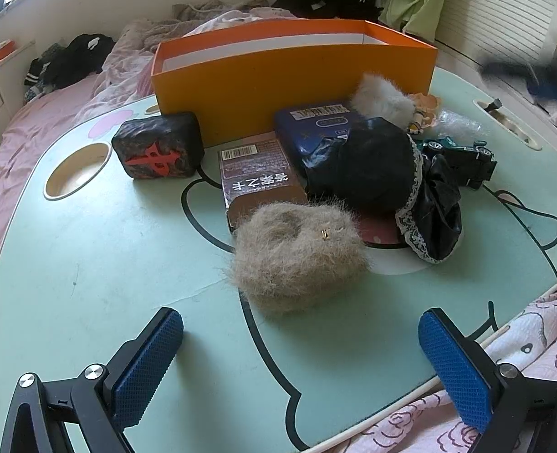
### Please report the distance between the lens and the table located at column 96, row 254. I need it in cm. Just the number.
14.2

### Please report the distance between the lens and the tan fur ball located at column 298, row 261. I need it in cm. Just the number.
9.8

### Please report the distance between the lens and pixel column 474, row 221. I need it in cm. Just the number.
14.2

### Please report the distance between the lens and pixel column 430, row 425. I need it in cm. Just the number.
7.6

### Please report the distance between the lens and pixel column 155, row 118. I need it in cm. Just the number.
16.2

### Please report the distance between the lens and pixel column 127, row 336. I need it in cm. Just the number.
11.0

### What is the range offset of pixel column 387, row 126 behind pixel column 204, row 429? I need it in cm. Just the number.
3.7

